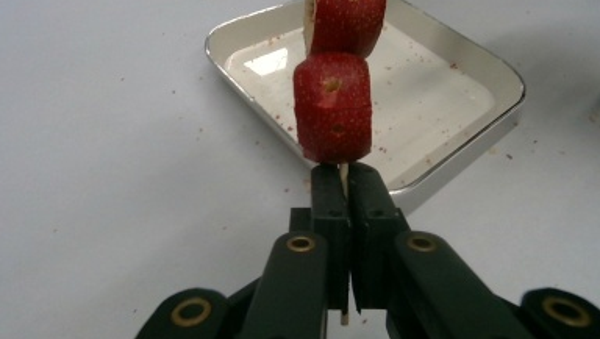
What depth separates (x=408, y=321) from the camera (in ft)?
0.213

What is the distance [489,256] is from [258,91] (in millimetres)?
146

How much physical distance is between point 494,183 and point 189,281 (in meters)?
0.154

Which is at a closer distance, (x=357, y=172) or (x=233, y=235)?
(x=357, y=172)

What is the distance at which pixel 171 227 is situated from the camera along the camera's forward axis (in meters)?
0.147

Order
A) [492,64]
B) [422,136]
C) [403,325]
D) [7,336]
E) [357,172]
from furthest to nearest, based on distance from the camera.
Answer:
[492,64], [422,136], [7,336], [357,172], [403,325]

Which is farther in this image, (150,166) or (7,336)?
(150,166)

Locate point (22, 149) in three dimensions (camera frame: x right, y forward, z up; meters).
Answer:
(-0.134, 0.166, 0.010)

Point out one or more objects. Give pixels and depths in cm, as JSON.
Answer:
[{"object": "white square tray", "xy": [444, 99], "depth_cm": 20.7}]

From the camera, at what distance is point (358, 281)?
77 millimetres

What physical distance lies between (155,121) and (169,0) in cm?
12.5

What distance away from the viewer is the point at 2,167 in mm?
158

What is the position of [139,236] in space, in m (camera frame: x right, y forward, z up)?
(-0.067, 0.143, -0.028)

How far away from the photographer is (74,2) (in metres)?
0.244

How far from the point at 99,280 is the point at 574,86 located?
304mm

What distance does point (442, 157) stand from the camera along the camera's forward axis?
0.178 m

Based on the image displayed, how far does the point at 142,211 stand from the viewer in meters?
0.150

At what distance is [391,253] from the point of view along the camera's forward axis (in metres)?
0.068
